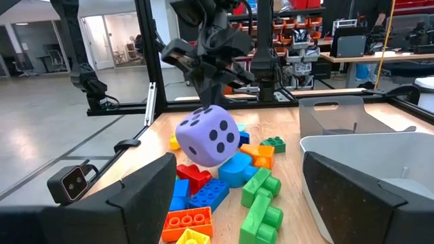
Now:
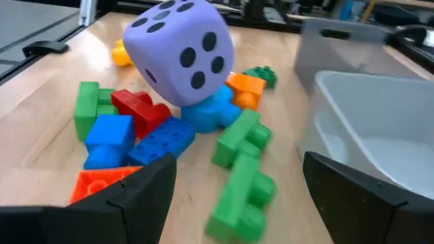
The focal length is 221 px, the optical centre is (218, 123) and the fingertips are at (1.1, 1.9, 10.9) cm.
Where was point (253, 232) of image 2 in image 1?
[268, 240]
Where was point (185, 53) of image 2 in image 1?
[211, 133]
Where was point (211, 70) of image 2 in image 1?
[227, 141]
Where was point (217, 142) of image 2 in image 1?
[242, 190]
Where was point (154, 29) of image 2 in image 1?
[193, 124]
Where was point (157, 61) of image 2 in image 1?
[196, 140]
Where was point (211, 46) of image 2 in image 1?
[225, 127]
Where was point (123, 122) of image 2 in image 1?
[184, 183]
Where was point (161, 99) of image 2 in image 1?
[203, 167]
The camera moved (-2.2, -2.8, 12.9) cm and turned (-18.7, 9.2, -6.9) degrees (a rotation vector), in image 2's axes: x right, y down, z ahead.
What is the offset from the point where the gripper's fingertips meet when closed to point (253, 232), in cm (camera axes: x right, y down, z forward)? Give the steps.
Match in image 1: (268, 240)
Lens distortion: small
Without the rotation = (268, 240) rotated by (18.7, -9.2, 6.9) degrees = (220, 160)
Shift in y = 160 - 232 = -72 px
Pixels from centre = 160 - 123 = 37 px
Depth = (focal length * move down - pixels from centre * move ahead) / shift = (221 * (-2.8) - 37 * 12.9) / (-72) = (-618.8 - 477.3) / (-72) = -1096.1 / (-72) = 15.2 cm
Right of the camera = (x - centre x) * depth / focal length = (253 - 218) * 15.2 / 221 = 2.4 cm
Down from the camera = (y - centre y) * depth / focal length = (232 - 123) * 15.2 / 221 = 7.5 cm
From the fingertips = (right, down, depth) - fingertips = (2.4, 7.5, 15.2) - (1.1, 1.9, 10.9) = (1.3, 5.6, 4.3) cm
Is that point where the fingertips would close? no
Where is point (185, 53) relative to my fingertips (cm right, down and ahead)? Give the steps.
Match in image 1: (211, 133)
Lens distortion: small
Without the rotation = (211, 133) rotated by (18.7, -9.2, 6.9) degrees = (177, 55)
Shift in x = 177 - 185 = -8 px, too small to triangulate
Depth: about 18.3 cm
Right of the camera = (x - centre x) * depth / focal length = (185 - 218) * 18.3 / 221 = -2.7 cm
Down from the camera = (y - centre y) * depth / focal length = (53 - 123) * 18.3 / 221 = -5.8 cm
From the fingertips = (right, down, depth) - fingertips = (-2.7, -5.8, 18.3) - (1.1, 1.9, 10.9) = (-3.8, -7.7, 7.4) cm
Is that point where the fingertips would close? no
